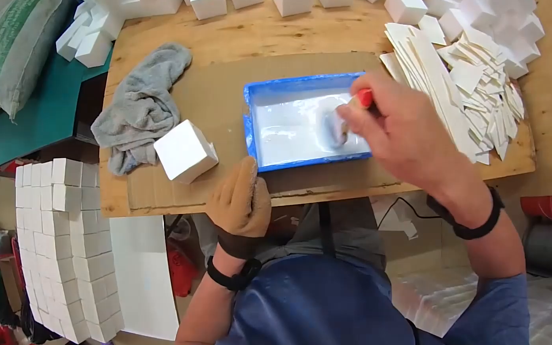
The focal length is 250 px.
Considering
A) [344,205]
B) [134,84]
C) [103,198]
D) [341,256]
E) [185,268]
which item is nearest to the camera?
[134,84]

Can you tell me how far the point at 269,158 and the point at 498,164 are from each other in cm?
52.1

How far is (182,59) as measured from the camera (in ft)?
1.338

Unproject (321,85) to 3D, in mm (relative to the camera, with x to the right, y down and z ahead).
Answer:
(68, -133, 350)

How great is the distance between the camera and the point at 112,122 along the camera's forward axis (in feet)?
1.164

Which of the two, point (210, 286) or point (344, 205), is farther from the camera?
point (344, 205)

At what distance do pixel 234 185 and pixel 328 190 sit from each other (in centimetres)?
15.5

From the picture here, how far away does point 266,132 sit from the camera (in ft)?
1.237

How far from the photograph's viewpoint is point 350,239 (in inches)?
20.63

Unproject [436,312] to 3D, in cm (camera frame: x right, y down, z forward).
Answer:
(61.3, 53.0, 67.2)

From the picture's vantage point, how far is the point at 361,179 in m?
0.380

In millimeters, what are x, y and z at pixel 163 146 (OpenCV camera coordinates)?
(-167, -40, 334)

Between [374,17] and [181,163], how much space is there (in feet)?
1.649

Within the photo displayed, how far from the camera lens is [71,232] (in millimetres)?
511

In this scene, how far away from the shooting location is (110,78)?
43.0 centimetres

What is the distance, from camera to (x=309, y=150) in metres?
0.372

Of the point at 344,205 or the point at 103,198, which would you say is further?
the point at 344,205

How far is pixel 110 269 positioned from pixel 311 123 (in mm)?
743

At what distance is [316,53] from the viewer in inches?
16.46

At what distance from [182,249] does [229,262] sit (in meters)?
0.769

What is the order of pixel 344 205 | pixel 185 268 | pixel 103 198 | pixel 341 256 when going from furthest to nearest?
1. pixel 185 268
2. pixel 344 205
3. pixel 341 256
4. pixel 103 198

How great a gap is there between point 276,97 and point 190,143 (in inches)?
5.80
